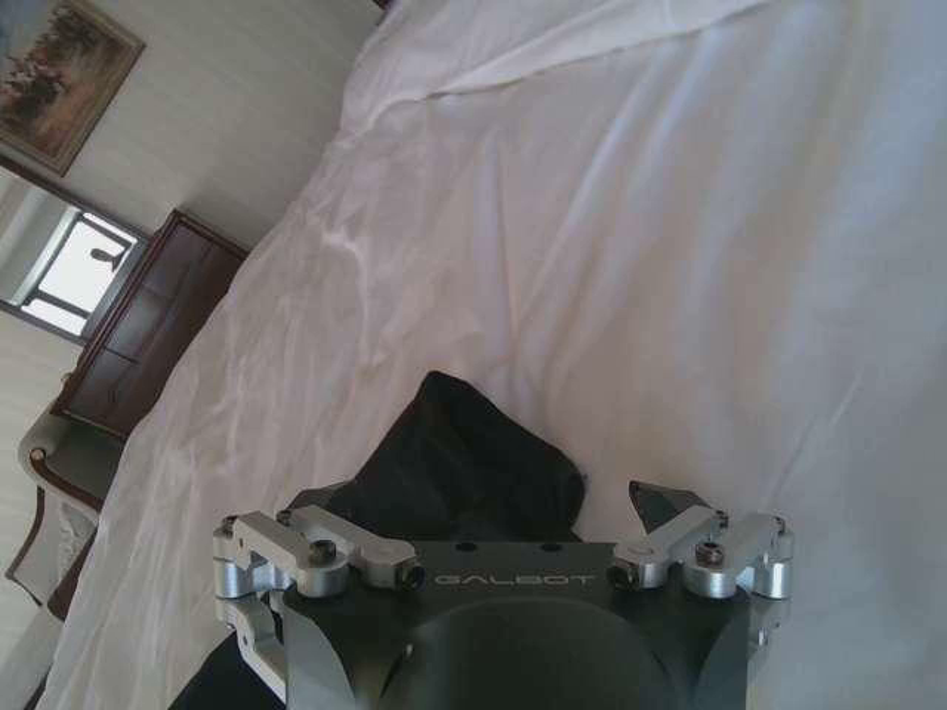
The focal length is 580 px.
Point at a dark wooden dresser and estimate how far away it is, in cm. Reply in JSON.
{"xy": [185, 266], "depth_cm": 282.6}
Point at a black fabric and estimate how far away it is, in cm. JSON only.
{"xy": [455, 472], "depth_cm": 30.6}
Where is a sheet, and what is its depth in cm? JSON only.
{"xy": [666, 237], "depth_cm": 28.4}
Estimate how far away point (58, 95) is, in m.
2.84
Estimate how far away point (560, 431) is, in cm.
28.9
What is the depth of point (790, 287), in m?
0.22
